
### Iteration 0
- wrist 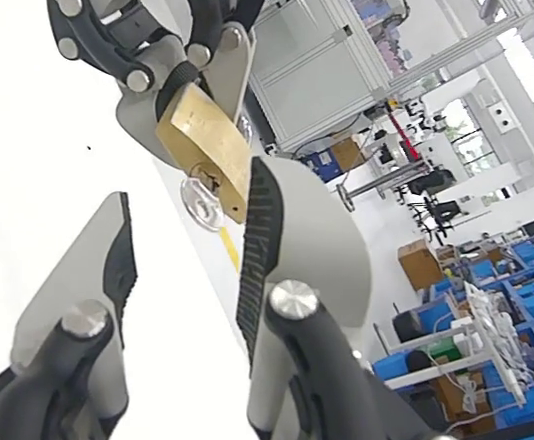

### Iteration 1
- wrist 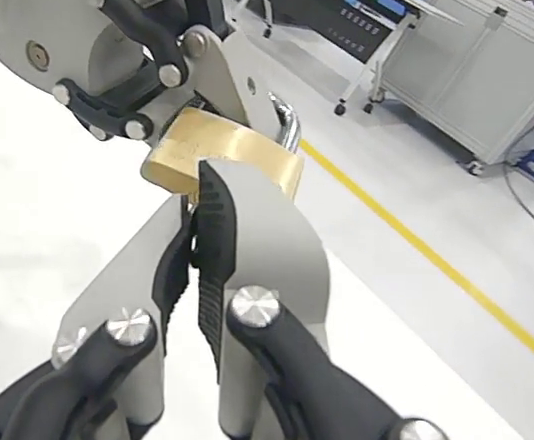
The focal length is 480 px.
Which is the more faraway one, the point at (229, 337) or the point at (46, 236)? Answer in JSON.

{"answer": "point at (46, 236)"}

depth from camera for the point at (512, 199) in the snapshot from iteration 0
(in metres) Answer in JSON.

{"answer_m": 6.06}

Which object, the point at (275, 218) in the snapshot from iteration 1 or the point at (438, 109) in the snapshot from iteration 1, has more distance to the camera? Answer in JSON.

{"answer": "point at (438, 109) in the snapshot from iteration 1"}

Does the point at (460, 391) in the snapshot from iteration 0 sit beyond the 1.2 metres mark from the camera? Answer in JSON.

{"answer": true}

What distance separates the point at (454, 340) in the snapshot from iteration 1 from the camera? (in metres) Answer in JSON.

{"answer_m": 1.72}

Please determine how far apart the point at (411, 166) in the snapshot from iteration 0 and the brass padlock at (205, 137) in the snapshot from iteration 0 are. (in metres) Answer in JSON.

{"answer_m": 4.88}

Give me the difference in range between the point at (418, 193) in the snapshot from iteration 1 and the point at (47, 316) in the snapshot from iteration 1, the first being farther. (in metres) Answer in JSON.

{"answer_m": 2.19}

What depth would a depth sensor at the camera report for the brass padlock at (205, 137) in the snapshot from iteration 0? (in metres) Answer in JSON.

{"answer_m": 0.16}

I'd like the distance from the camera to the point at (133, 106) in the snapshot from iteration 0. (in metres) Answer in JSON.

{"answer_m": 0.17}

